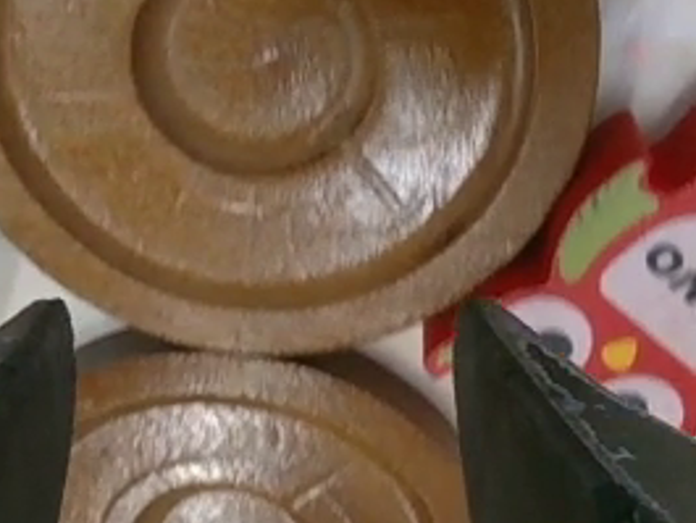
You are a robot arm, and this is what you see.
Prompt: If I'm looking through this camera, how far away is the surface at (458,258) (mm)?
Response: 197 mm

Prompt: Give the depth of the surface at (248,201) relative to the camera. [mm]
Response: 196 mm

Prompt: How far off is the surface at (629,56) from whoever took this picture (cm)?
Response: 18.9 cm

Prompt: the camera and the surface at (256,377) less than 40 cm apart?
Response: yes

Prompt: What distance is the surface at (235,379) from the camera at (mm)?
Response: 215 mm

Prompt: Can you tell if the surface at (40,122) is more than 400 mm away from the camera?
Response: no

